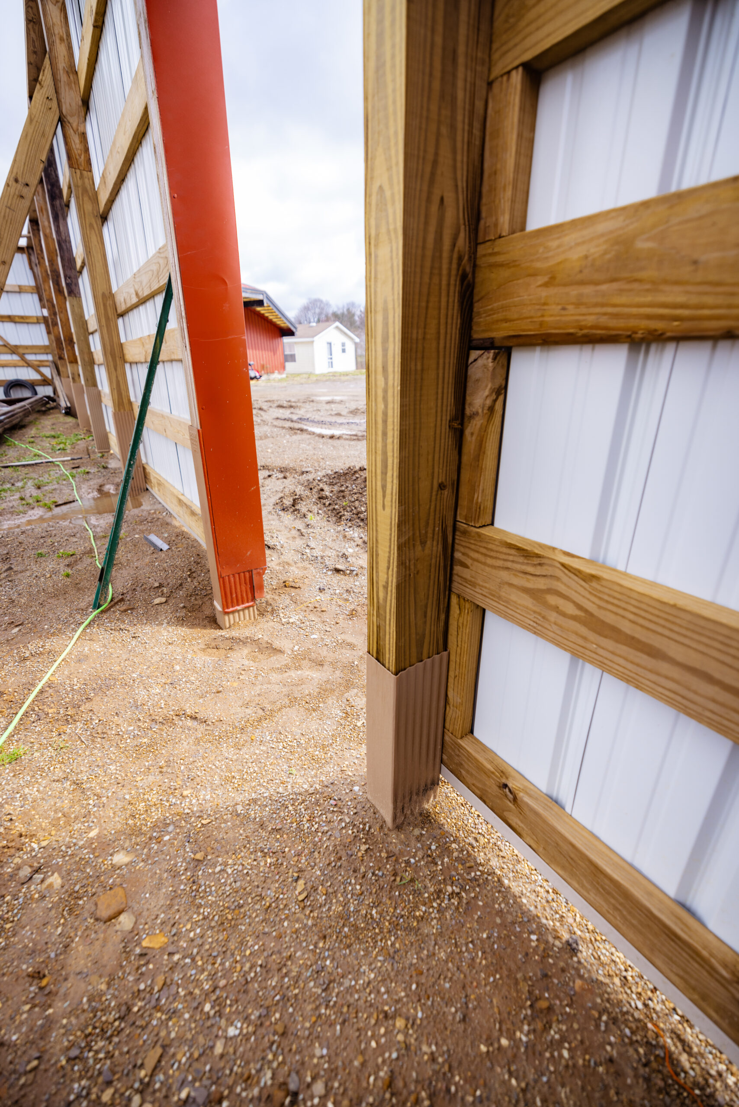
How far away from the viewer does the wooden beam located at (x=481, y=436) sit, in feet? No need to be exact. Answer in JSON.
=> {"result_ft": 5}
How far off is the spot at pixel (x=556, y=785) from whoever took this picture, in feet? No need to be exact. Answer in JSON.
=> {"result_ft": 5}
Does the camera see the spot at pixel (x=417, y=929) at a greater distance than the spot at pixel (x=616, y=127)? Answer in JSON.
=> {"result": true}
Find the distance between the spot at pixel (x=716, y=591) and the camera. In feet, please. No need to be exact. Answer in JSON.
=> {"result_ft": 4}
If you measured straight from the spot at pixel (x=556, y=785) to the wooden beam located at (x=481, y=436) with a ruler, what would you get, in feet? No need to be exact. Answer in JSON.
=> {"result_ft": 3}
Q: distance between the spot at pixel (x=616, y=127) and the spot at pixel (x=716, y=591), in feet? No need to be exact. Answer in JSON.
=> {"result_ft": 4}
